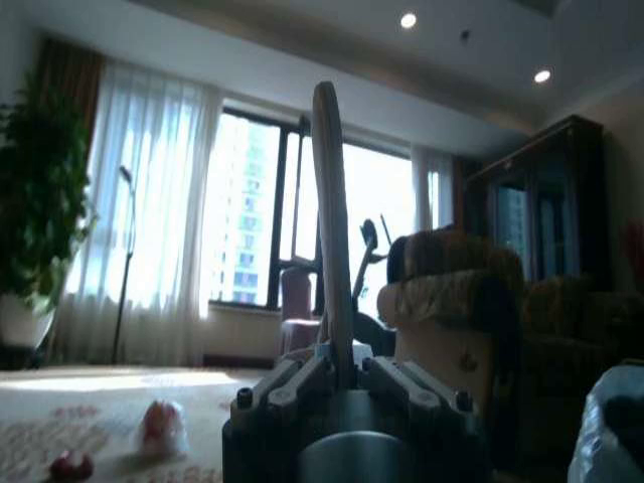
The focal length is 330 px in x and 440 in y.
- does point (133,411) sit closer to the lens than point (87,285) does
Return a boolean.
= True
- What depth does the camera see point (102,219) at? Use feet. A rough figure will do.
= 11
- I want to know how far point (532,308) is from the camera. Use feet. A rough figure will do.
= 7
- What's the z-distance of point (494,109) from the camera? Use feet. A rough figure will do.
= 12
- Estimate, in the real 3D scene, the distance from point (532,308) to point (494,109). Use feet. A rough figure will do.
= 8
